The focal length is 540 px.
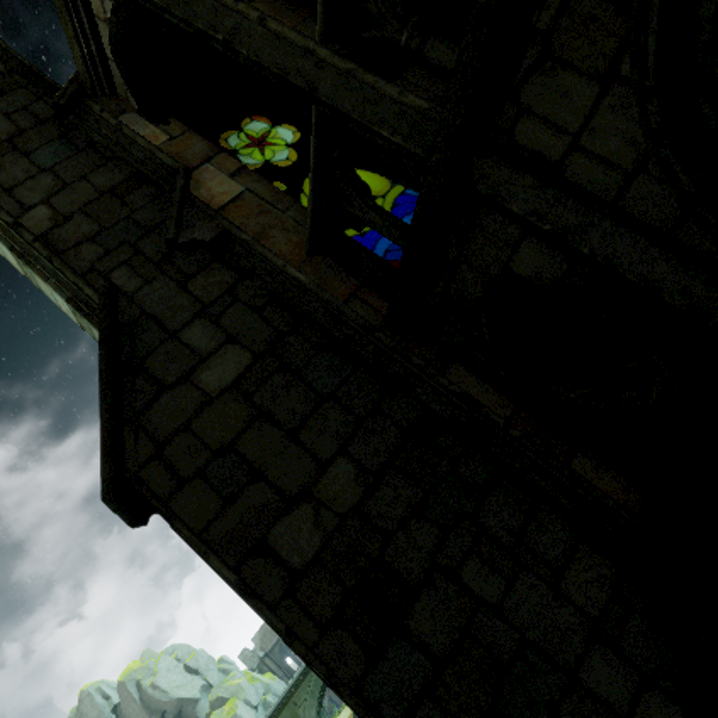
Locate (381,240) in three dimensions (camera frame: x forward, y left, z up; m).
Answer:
(42.99, -1.62, 9.75)

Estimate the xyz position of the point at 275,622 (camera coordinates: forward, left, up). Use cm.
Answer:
(449, 68, -205)

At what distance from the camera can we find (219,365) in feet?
18.0

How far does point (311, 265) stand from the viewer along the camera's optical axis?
6.03m

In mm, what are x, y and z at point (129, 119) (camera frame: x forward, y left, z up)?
(6849, 3081, 3224)

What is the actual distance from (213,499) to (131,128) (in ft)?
16.4

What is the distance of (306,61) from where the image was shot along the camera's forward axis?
4.03 metres

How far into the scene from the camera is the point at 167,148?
21.9 ft

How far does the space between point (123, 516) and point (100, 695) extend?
6890 cm

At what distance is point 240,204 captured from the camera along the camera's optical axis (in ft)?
20.8

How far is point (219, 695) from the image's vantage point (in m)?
56.3

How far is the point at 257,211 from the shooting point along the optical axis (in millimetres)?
6325

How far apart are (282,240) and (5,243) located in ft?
10.7

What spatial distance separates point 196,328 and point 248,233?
4.32 ft

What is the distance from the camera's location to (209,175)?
652 cm

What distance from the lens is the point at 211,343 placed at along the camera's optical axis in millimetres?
5585
